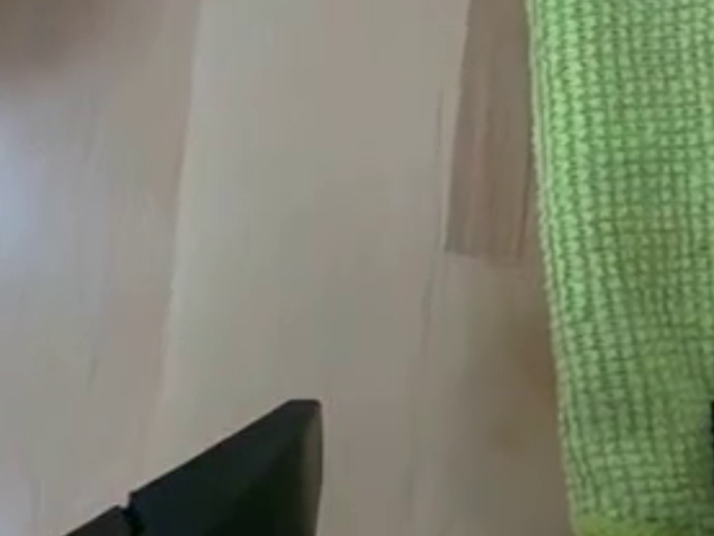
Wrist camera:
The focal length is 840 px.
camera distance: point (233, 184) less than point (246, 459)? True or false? false
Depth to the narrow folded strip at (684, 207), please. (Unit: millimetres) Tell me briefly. Looks like 101 mm.
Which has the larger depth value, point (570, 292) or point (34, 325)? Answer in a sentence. The more distant is point (34, 325).
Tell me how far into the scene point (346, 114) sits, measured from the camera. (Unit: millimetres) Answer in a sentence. That's 121 mm.
